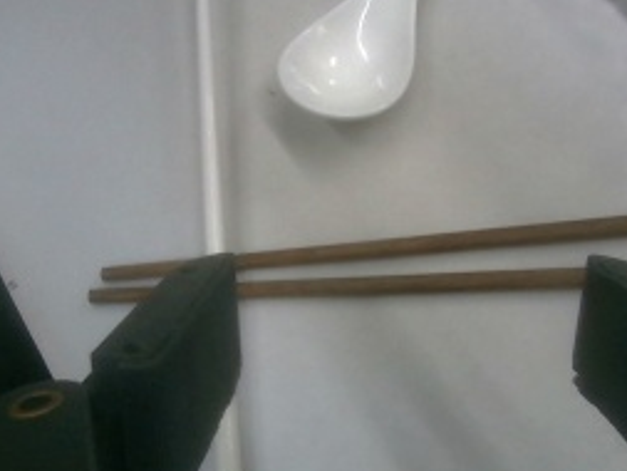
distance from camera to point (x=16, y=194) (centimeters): 19.1
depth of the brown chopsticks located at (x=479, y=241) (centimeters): 17.2
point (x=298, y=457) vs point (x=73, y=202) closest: point (x=298, y=457)
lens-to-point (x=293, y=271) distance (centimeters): 17.5
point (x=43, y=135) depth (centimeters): 19.8
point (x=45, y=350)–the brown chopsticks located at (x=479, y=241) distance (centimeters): 14.1
